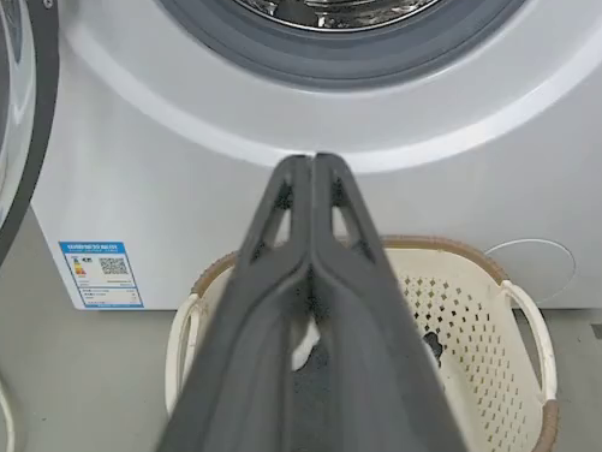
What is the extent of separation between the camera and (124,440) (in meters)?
0.63

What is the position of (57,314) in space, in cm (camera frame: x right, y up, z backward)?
(-29.5, -10.5, -74.4)

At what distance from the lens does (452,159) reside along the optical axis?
520mm

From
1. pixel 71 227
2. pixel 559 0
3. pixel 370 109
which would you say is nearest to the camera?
pixel 559 0

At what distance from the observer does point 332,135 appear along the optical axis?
53.0 cm

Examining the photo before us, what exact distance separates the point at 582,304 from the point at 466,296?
0.17 m

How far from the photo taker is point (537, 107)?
1.581 feet

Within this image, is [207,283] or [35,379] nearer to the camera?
[207,283]

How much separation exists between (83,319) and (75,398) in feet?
0.34

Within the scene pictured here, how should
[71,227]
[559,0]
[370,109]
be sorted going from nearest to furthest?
[559,0]
[370,109]
[71,227]

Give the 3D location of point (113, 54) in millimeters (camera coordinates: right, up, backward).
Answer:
(-158, 143, -484)

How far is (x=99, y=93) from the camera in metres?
0.49

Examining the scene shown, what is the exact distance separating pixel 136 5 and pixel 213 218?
0.22 meters

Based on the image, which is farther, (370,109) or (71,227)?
(71,227)

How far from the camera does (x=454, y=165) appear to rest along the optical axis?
52.6 cm

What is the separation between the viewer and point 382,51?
481mm

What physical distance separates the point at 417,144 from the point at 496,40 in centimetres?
11.8

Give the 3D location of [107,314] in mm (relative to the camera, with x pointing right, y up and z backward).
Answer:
(-232, -104, -737)

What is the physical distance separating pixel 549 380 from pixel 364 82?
27.9 centimetres

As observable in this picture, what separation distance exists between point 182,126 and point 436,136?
0.23 metres

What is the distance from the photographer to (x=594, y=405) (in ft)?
2.04

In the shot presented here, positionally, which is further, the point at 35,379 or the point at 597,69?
the point at 35,379

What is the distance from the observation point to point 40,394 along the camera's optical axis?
2.191 feet
